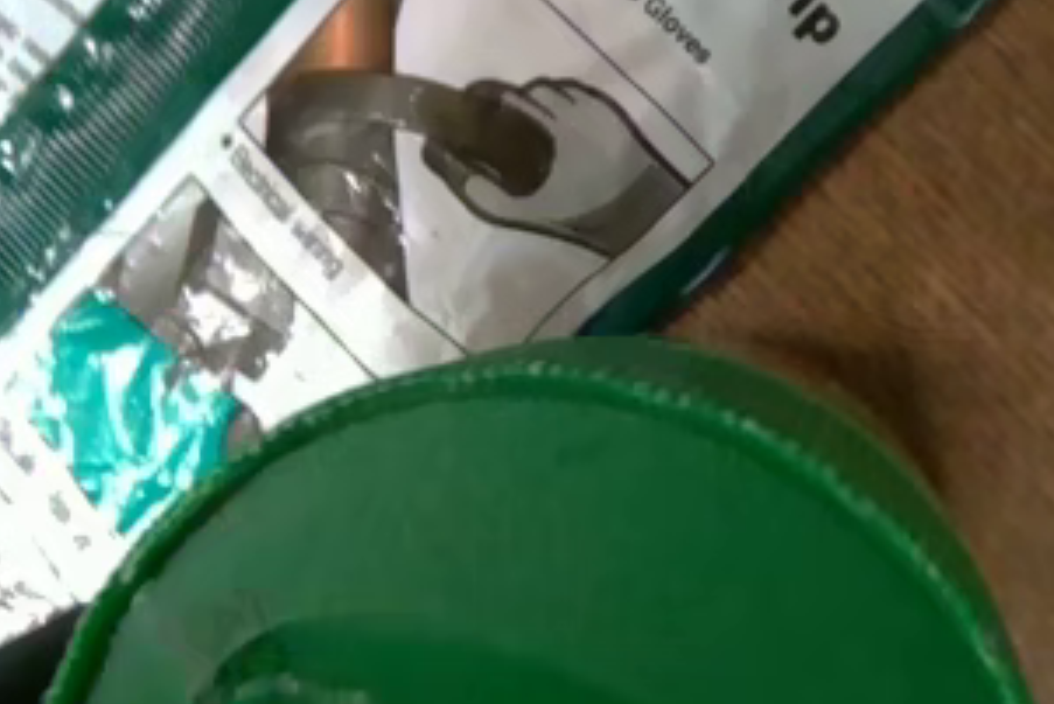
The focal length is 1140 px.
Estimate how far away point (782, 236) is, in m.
0.15
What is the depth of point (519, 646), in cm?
6.7
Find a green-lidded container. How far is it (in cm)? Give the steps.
Pixel: (551, 635)
Endpoints: (85, 618), (996, 618)
Apparent span = 996 - 85 = 911 px
Physical span ~ 5.5 cm
Depth = focal length * physical span / apparent span = 1140 * 5.5 / 911 = 6.9 cm
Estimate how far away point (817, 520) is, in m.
0.06
